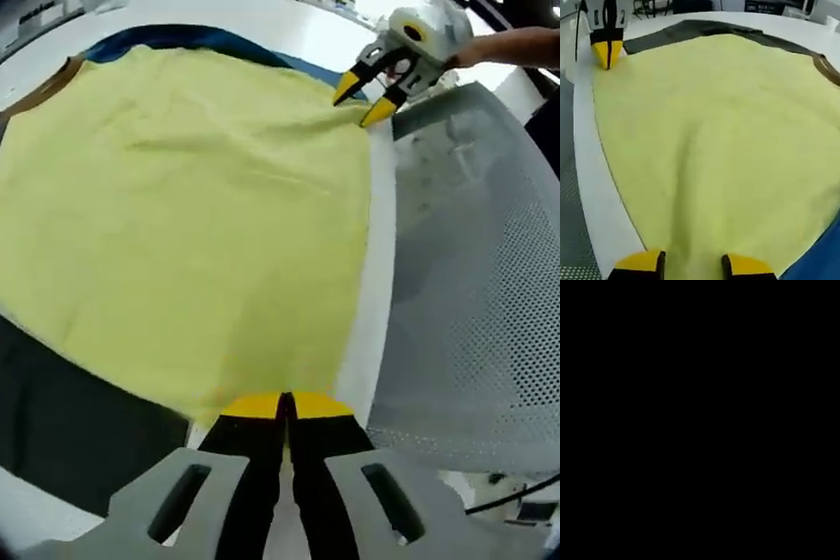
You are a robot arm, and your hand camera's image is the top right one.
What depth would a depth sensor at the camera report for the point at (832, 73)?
approximately 29.6 cm
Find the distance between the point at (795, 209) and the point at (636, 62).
approximately 29.6 cm
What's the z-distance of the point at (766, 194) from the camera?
approximately 14.2 cm
